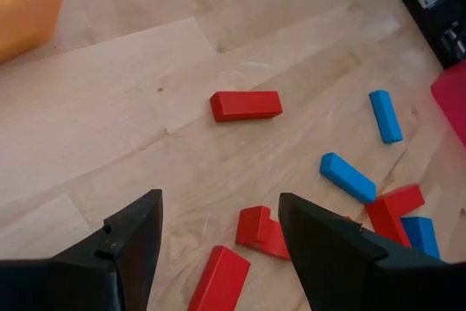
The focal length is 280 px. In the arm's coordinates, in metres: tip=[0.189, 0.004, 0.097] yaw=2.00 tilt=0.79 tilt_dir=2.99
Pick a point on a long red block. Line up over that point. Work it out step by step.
Long red block: pixel (259, 236)
Spot straight below the gripper: (137, 223)
Error right in the image ≈ 0.092 m
Error up in the image ≈ -0.009 m
Image right, in the arm's axes = (cos(yaw), sin(yaw)) = (cos(2.00), sin(2.00)) = (-0.416, 0.909)
Image up, in the arm's axes = (-sin(yaw), cos(yaw)) = (-0.909, -0.416)
Move = error right · image right + error up · image up = 0.092 · (-0.416, 0.909) + (-0.009) · (-0.909, -0.416) = (-0.030, 0.087) m
Goal = tip + move = (0.189, 0.004) + (-0.030, 0.087) = (0.159, 0.091) m
Length of the move = √((-0.030)² + 0.087²) = 0.092 m
Already lined up (within 0.02 m)? 0.092 ≥ 0.02, so no
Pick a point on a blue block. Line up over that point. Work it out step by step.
Blue block: pixel (337, 171)
Spot straight below the gripper: (137, 223)
Error right in the image ≈ 0.215 m
Error up in the image ≈ 0.060 m
Image right, in the arm's axes = (cos(yaw), sin(yaw)) = (cos(2.00), sin(2.00)) = (-0.416, 0.909)
Image up, in the arm's axes = (-sin(yaw), cos(yaw)) = (-0.909, -0.416)
Move = error right · image right + error up · image up = 0.215 · (-0.416, 0.909) + 0.060 · (-0.909, -0.416) = (-0.144, 0.170) m
Goal = tip + move = (0.189, 0.004) + (-0.144, 0.170) = (0.045, 0.174) m
Length of the move = √((-0.144)² + 0.170²) = 0.223 m
Already lined up (within 0.02 m)? 0.223 ≥ 0.02, so no
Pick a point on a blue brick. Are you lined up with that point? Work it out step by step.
Blue brick: pixel (418, 225)
Spot straight below the gripper: (137, 223)
Error right in the image ≈ 0.325 m
Error up in the image ≈ 0.004 m
Image right, in the arm's axes = (cos(yaw), sin(yaw)) = (cos(2.00), sin(2.00)) = (-0.416, 0.909)
Image up, in the arm's axes = (-sin(yaw), cos(yaw)) = (-0.909, -0.416)
Move = error right · image right + error up · image up = 0.325 · (-0.416, 0.909) + 0.004 · (-0.909, -0.416) = (-0.139, 0.294) m
Goal = tip + move = (0.189, 0.004) + (-0.139, 0.294) = (0.050, 0.298) m
Length of the move = √((-0.139)² + 0.294²) = 0.325 m
Lined up (within 0.02 m)? 0.325 ≥ 0.02, so no
